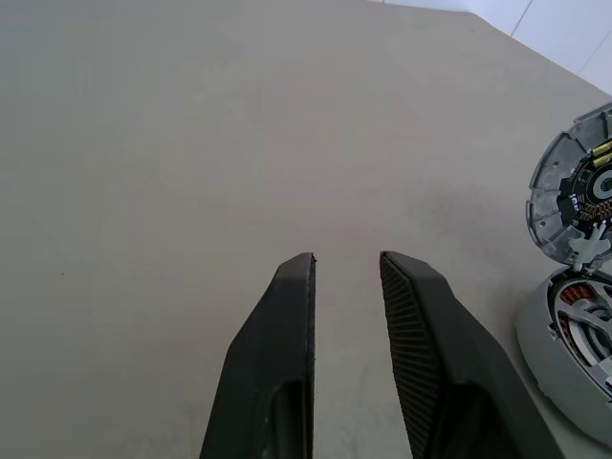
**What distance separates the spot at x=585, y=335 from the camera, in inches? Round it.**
7 inches

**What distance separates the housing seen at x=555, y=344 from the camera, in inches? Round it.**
7 inches

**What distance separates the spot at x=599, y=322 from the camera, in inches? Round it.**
7 inches

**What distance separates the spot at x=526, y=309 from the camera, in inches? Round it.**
8 inches

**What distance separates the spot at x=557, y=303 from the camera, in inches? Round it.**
7 inches

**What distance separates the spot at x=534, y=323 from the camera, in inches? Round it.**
7 inches

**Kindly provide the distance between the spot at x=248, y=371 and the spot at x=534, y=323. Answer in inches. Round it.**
7 inches

